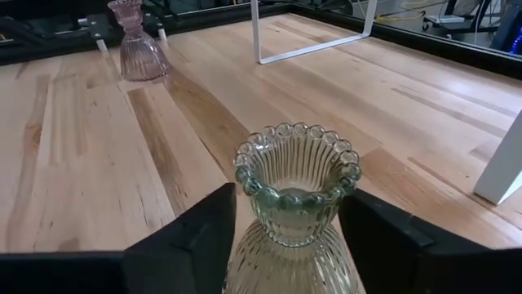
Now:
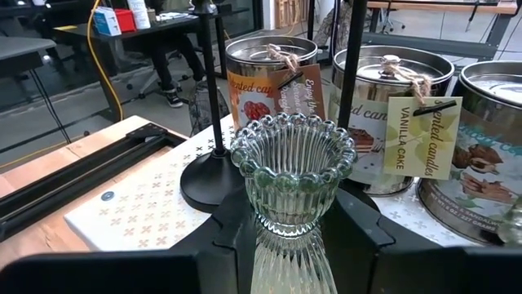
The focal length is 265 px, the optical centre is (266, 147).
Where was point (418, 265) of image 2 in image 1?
on the gripper
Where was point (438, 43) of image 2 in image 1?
out of view
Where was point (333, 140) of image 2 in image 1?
moved
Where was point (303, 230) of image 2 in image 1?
moved
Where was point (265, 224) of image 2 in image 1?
moved
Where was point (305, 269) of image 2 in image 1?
moved
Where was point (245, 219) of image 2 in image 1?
on the gripper
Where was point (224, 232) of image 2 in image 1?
on the gripper
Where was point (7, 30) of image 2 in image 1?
out of view
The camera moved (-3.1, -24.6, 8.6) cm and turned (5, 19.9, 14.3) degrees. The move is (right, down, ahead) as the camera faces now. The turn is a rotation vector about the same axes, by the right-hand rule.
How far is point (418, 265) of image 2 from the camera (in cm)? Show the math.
Match in image 1: it moves with the camera, so can't triangulate
Estimated depth ≈ 4.6 cm
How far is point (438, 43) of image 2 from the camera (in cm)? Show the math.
Match in image 1: out of view, so can't triangulate
Estimated depth ≈ 233.1 cm
